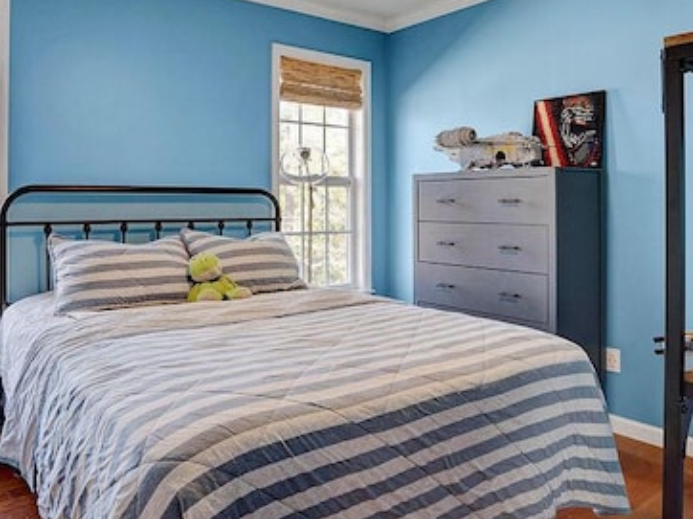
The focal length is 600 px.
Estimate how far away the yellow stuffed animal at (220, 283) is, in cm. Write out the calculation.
Edge pixels: (187, 293), (252, 294)
Physical size ≈ 31.9 cm
Size in the image = √((252 - 187)² + (294 - 293)²) = 65 px
Depth = focal length × physical size / size in the image = 600 × 31.9 / 65 = 294.5 cm
